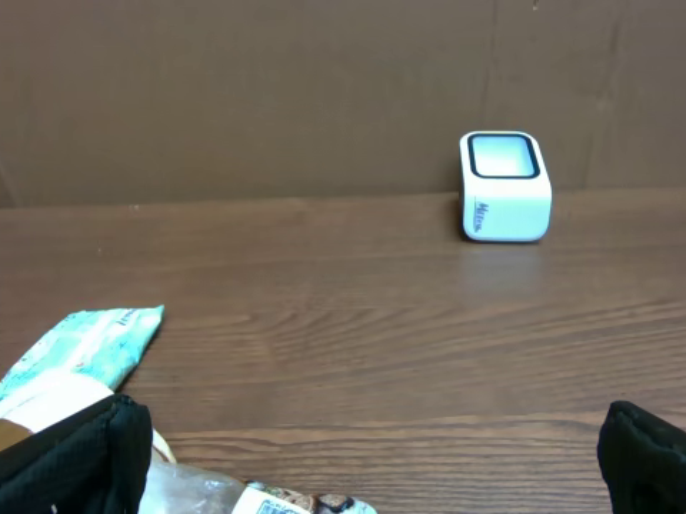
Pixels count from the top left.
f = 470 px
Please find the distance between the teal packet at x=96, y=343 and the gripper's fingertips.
Measured at the fingertips, my distance to the teal packet at x=96, y=343 is 12.4in.
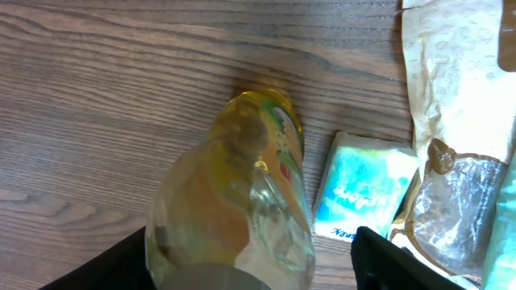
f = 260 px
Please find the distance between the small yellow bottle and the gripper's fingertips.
Measured at the fingertips, my distance to the small yellow bottle is 1.1in.
